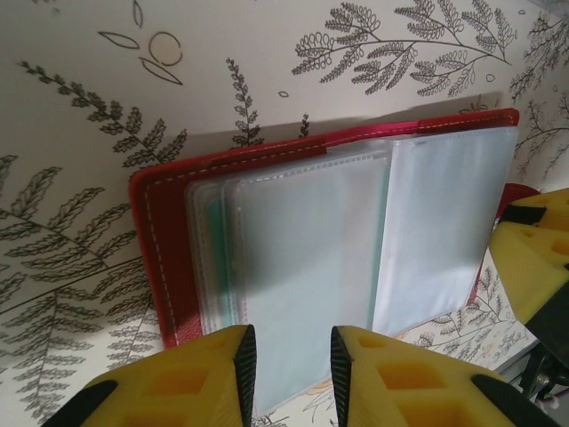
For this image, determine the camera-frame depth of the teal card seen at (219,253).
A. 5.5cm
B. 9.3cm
B
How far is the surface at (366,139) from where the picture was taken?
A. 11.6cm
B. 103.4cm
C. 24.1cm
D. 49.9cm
A
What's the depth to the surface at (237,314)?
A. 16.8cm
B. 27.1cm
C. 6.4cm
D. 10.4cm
D
